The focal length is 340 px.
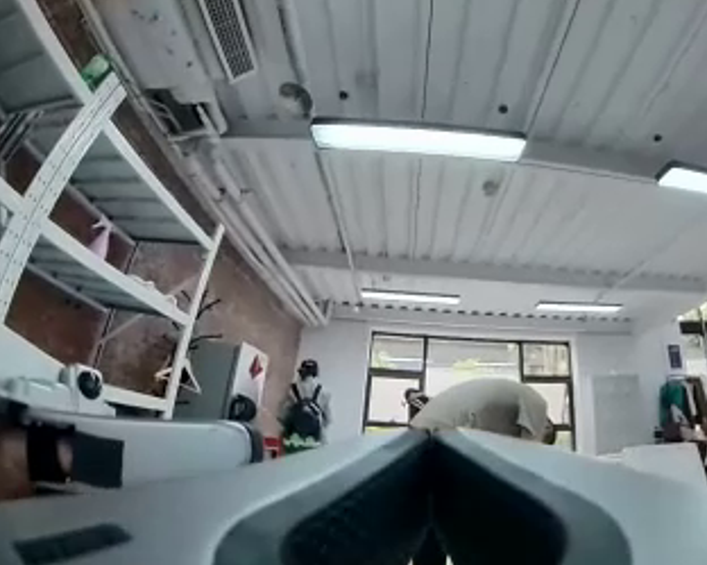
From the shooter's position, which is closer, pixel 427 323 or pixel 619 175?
pixel 619 175

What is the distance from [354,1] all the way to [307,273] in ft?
11.816

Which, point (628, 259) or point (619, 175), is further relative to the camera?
point (628, 259)

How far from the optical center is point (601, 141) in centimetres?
188.3

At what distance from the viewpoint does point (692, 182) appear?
152.3 centimetres

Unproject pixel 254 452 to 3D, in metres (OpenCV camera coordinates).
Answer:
(-0.048, 0.080, 0.156)

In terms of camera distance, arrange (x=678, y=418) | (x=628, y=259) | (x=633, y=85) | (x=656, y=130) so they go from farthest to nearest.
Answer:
(x=678, y=418) → (x=628, y=259) → (x=656, y=130) → (x=633, y=85)

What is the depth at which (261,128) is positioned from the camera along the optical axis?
92.54 inches

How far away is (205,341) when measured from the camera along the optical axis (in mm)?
2624

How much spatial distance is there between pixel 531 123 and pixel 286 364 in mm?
4566

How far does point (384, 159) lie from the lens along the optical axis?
2.585 meters

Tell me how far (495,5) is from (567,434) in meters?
5.676

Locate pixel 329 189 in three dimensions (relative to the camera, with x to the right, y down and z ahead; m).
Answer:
(-0.219, -0.799, 2.931)

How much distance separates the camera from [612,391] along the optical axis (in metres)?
4.483

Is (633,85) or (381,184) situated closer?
(633,85)

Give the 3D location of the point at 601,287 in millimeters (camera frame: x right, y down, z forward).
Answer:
(3051, 92, 3543)

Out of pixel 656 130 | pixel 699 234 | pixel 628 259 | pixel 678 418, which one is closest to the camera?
pixel 656 130

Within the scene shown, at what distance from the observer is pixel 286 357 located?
5.198 meters

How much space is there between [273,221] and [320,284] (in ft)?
5.197

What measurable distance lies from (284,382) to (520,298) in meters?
3.685

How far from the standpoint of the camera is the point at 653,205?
2.291 m

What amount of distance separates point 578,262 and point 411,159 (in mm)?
2483

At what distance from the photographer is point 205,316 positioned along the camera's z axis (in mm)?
3127
